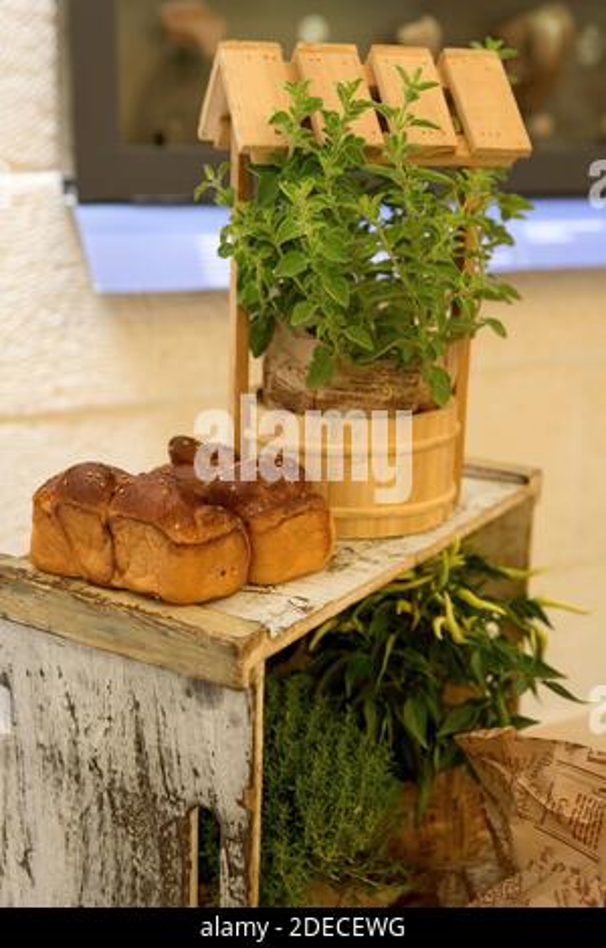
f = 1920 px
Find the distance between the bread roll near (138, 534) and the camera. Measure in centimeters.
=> Maybe 157.6 centimeters.
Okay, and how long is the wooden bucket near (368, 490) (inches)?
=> It measures roughly 7.0 inches.
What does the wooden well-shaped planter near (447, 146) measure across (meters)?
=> I'd put it at 0.283 meters.
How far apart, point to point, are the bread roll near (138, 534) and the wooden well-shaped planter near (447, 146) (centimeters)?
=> Straight line: 44.0 centimeters.
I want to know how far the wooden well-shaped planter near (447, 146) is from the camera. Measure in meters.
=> Estimated at 1.686 meters.
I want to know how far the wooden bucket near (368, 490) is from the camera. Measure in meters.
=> The wooden bucket near (368, 490) sits about 1.717 meters away.
